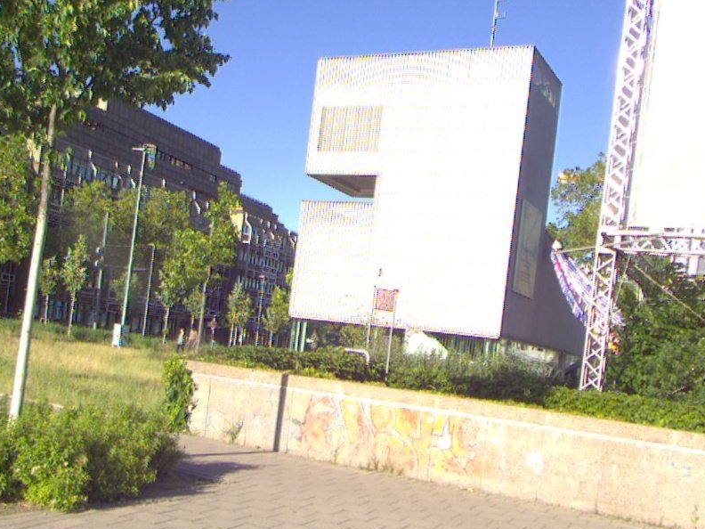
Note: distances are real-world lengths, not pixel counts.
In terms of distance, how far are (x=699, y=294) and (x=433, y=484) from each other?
980 cm

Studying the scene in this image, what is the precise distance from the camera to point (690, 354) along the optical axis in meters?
15.5

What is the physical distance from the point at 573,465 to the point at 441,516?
206 cm

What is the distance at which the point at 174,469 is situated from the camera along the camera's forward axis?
798 cm

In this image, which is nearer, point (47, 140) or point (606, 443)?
point (47, 140)

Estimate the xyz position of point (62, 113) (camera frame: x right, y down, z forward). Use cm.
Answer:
(-253, -125, 772)

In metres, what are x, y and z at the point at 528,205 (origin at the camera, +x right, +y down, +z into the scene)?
(6.93, -2.17, 35.74)

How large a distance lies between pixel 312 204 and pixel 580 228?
4124 cm

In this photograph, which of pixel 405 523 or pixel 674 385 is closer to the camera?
pixel 405 523

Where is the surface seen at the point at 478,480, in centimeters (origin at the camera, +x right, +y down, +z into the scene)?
(135, 224, 934)

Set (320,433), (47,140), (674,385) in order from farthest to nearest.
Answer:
(674,385) → (320,433) → (47,140)

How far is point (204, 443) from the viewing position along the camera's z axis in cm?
1037

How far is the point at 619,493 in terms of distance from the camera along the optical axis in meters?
8.70

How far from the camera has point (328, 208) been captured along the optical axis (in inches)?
1499

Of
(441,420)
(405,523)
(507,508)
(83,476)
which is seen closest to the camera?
(83,476)

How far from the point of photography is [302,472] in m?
9.00

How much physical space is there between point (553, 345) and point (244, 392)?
106ft

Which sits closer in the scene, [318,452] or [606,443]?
[606,443]

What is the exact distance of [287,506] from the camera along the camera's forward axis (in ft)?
23.5

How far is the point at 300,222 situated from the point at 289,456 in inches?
1130

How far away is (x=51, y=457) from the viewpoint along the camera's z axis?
6.21 metres

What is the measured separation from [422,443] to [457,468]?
1.57 feet

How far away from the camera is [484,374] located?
56.9 feet
